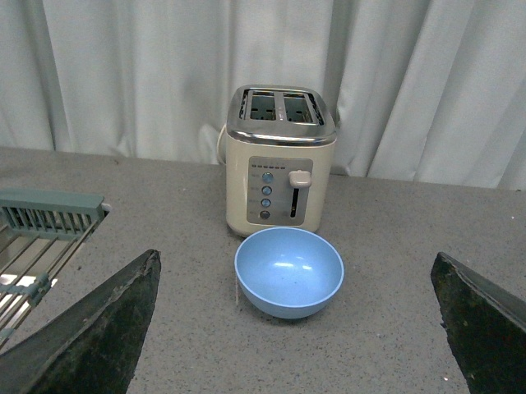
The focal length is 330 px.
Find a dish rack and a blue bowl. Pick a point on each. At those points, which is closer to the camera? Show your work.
Dish rack: at (46, 225), depth ≈ 60.9 cm
Blue bowl: at (289, 270), depth ≈ 46.2 cm
Depths: 46.2 < 60.9
Closer to the camera: blue bowl
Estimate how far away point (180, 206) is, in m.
0.594
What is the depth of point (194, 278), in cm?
44.7
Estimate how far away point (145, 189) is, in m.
0.640
